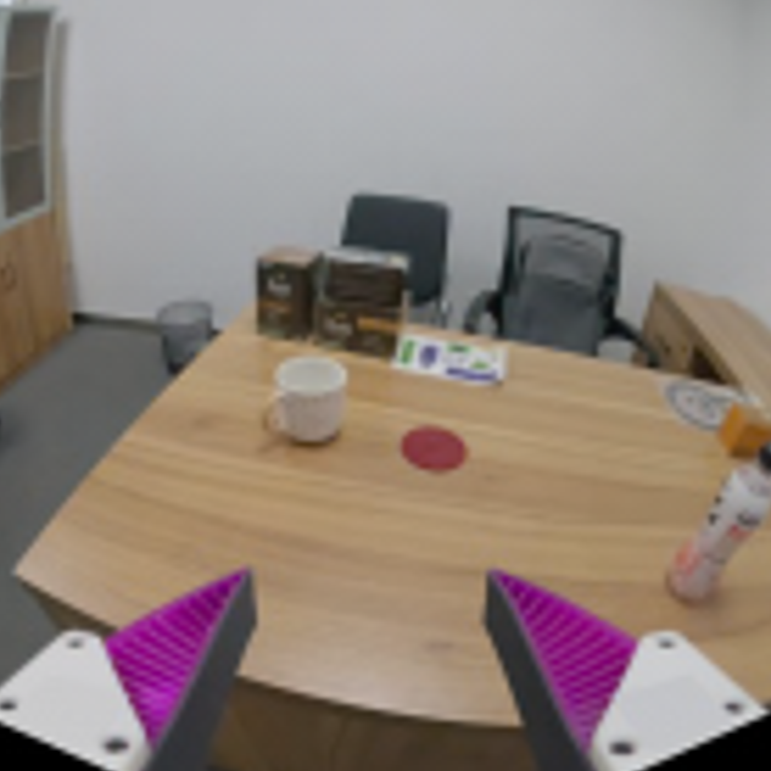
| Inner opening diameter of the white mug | 0.086 m |
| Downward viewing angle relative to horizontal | 32 deg |
